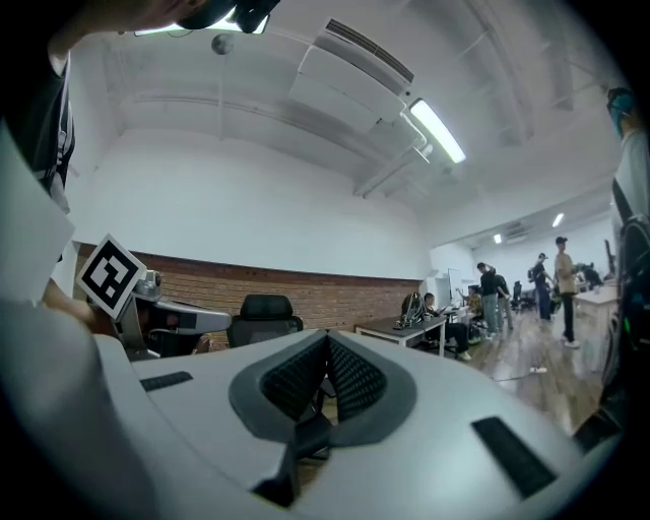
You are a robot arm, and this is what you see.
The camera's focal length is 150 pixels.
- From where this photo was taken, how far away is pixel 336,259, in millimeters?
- 1862 millimeters
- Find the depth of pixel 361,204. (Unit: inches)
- 89.8 inches
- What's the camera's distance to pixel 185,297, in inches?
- 45.1 inches
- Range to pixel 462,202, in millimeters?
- 2150 millimeters
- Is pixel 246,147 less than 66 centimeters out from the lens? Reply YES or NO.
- NO
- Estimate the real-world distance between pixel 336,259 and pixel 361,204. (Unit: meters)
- 1.021 meters
